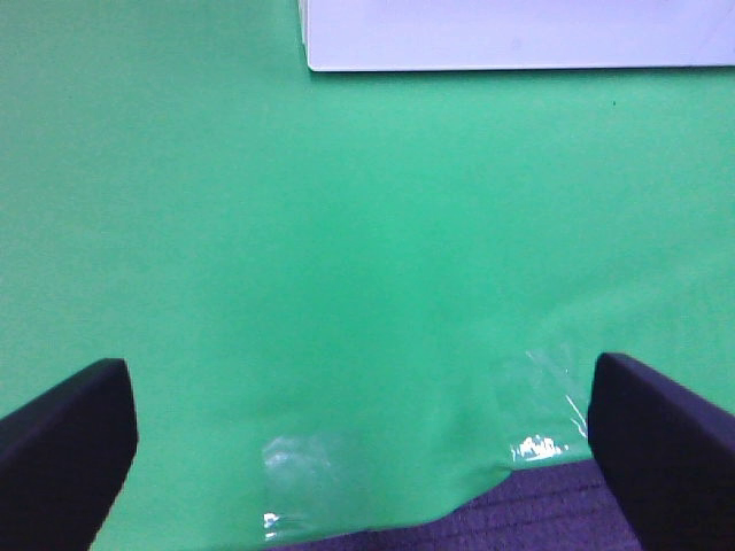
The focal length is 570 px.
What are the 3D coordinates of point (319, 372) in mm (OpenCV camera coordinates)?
(-29, 78, 363)

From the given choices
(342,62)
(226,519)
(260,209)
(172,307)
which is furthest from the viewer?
(342,62)

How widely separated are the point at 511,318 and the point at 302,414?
15.6cm

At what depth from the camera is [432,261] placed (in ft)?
1.349

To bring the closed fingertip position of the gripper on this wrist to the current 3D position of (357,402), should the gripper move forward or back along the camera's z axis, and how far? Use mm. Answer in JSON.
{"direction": "forward", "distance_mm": 234}

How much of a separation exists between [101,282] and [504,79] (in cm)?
37.1

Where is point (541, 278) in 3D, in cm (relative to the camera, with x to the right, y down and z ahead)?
(12.7, 2.0, 41.0)

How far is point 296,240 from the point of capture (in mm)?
413

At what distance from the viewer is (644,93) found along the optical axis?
51.1 cm

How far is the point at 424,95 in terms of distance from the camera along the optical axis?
0.494 m

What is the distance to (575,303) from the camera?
40.2 centimetres

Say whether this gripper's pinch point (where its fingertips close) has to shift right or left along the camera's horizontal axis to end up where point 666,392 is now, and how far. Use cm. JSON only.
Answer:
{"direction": "right", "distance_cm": 5.2}

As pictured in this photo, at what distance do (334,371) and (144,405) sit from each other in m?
0.117

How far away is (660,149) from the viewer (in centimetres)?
47.9

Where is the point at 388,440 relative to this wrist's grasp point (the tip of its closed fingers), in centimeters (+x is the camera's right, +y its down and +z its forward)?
(1.4, 8.3, 22.3)

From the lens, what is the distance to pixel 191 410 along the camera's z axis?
13.62 inches

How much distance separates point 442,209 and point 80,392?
0.357 meters

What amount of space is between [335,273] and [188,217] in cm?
11.7

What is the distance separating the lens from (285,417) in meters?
0.347

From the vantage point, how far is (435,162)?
1.502 ft

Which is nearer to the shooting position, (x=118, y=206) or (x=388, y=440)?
(x=388, y=440)

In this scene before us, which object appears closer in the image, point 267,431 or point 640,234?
point 267,431

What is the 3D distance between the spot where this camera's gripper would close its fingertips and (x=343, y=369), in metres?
0.249

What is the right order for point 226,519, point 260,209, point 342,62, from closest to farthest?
point 226,519 < point 260,209 < point 342,62

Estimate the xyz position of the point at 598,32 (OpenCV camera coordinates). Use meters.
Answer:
(0.196, -0.183, 0.481)

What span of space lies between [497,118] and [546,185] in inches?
2.97

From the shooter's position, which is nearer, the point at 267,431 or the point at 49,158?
the point at 267,431
